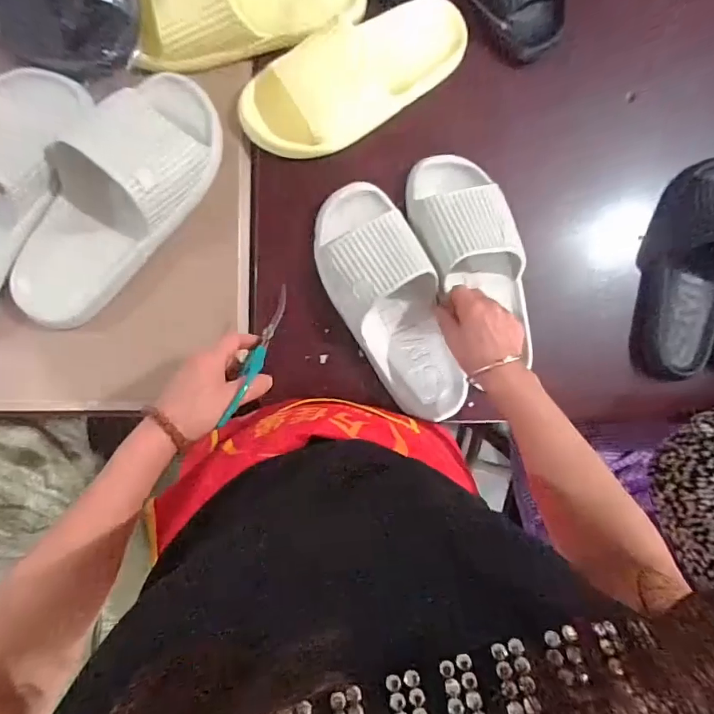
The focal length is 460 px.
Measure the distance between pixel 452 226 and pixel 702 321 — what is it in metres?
0.344

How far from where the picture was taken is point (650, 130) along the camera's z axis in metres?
0.918

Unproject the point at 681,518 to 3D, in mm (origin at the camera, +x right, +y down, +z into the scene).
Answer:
(351, 175, 498)

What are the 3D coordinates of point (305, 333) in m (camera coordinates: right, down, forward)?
(-0.059, -0.026, 0.522)

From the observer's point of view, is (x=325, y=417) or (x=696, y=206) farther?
(x=696, y=206)

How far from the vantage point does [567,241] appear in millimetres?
1163

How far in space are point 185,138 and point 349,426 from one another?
0.345 meters

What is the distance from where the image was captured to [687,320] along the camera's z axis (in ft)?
1.849

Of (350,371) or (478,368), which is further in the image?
(350,371)

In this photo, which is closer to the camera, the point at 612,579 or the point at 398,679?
the point at 398,679

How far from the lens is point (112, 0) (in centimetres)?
44.2

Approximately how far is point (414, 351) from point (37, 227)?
398 millimetres

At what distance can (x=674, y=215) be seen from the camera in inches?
22.09

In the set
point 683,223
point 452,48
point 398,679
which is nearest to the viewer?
point 398,679

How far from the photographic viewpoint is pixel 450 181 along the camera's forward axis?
51.4 centimetres

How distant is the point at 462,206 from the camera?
0.492 m

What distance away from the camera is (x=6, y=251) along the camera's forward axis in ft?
1.468

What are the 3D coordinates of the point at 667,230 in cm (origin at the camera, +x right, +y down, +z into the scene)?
(37.9, -15.5, 56.1)

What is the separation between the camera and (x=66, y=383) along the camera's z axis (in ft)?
1.612

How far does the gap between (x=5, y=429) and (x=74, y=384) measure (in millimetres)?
148

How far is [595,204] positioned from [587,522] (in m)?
0.956

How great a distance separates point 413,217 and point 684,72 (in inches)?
28.44

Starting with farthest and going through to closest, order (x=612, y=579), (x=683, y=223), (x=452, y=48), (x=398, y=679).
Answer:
(x=683, y=223) > (x=452, y=48) > (x=612, y=579) > (x=398, y=679)
